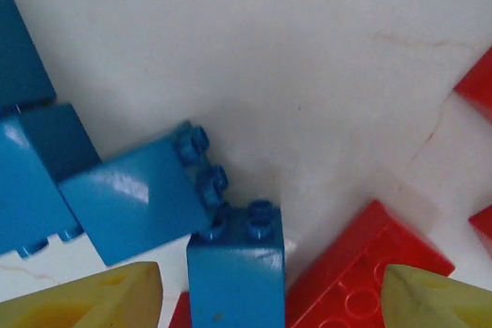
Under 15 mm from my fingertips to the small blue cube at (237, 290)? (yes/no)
no

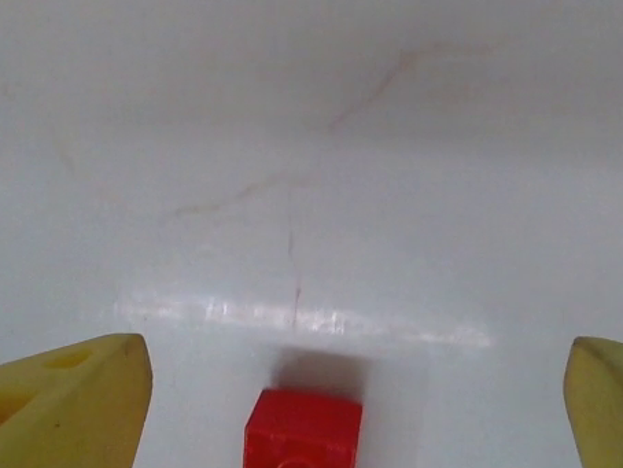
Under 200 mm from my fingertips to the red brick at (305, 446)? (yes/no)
yes

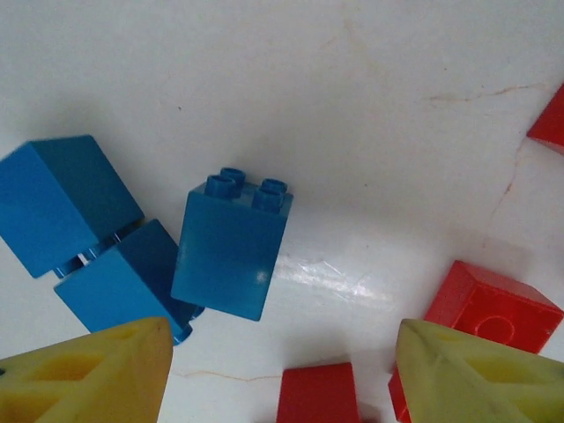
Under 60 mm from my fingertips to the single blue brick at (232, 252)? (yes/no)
yes

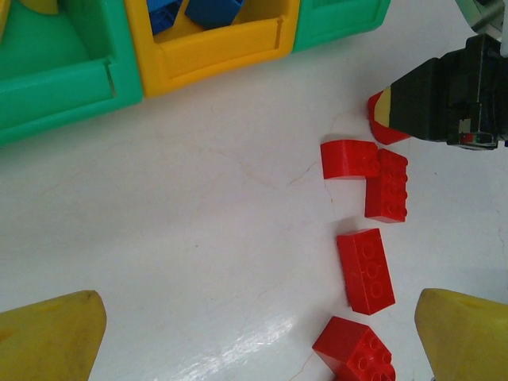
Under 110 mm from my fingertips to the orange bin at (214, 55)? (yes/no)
no

